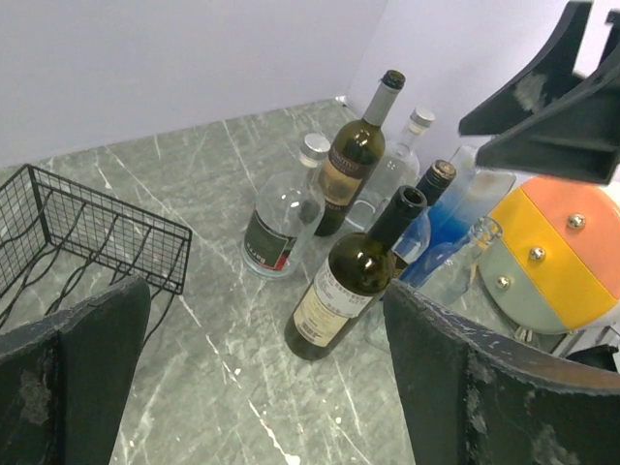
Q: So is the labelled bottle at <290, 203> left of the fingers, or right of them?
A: right
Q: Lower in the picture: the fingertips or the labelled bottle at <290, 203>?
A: the fingertips
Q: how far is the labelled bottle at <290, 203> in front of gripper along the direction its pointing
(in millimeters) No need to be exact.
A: 292mm
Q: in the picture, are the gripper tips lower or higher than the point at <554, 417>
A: higher
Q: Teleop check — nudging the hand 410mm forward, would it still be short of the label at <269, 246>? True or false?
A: false
